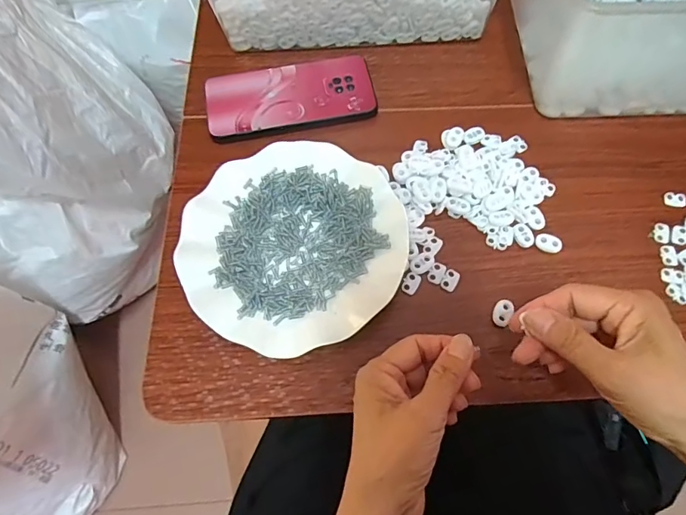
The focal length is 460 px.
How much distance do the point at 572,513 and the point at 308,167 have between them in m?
0.384

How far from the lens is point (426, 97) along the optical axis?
471mm

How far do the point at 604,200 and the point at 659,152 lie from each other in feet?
0.269

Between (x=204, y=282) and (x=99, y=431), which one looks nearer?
(x=204, y=282)

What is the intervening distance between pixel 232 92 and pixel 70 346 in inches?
20.02

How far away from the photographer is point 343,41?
48.8 centimetres

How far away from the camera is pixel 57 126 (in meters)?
0.607

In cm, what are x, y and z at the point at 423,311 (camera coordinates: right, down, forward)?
(6.7, 4.5, 37.6)

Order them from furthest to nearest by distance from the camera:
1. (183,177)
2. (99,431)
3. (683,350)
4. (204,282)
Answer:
(99,431)
(183,177)
(204,282)
(683,350)

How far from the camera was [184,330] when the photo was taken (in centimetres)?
38.9

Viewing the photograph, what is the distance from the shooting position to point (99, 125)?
25.82 inches

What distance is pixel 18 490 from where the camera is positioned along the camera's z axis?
0.685 meters

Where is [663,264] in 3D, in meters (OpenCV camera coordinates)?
(0.277, 0.006, 0.377)

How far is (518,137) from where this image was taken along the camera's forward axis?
0.436m

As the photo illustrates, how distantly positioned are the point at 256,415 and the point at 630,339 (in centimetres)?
26.4

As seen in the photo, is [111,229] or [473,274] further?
[111,229]

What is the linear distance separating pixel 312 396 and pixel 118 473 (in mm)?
618

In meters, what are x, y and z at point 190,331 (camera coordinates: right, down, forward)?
(-0.123, 0.061, 0.388)

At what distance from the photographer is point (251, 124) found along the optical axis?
17.79 inches

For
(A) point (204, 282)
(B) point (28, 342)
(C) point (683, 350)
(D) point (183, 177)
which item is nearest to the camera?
(C) point (683, 350)

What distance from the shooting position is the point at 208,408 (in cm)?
36.4

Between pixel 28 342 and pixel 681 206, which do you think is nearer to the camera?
pixel 681 206

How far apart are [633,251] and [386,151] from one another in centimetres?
23.9
